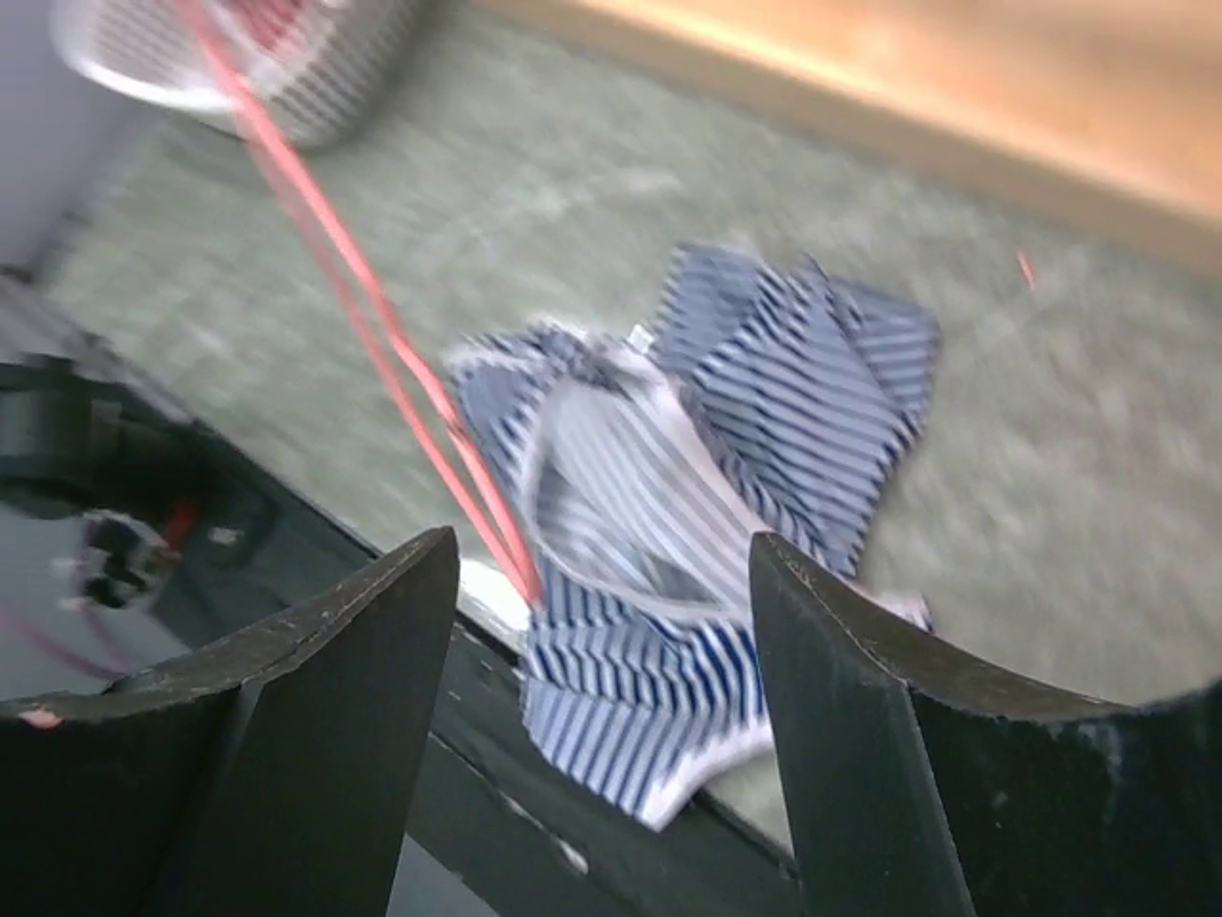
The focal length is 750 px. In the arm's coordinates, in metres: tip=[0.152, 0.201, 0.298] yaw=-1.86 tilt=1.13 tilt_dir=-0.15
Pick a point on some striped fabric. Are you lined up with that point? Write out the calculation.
Striped fabric: at (770, 409)
Where the gripper would land if it went straight down: (765, 605)
Gap right in the picture ~ 0.010 m
Gap up in the picture ~ 0.102 m
Picture right, in the arm's axes = (cos(yaw), sin(yaw)) = (cos(-1.86), sin(-1.86)) = (-0.285, -0.958)
Picture up, in the arm's axes = (-sin(yaw), cos(yaw)) = (0.958, -0.285)
Move = gap right * picture right + gap up * picture up = 0.010 * (-0.285, -0.958) + 0.102 * (0.958, -0.285) = (0.095, -0.039) m
Target = tip + move = (0.152, 0.201) + (0.095, -0.039) = (0.247, 0.162) m
Distance to move = sqrt(0.095**2 + (-0.039)**2) = 0.103 m
Lined up (within 0.02 m)? 0.103 >= 0.02, so no
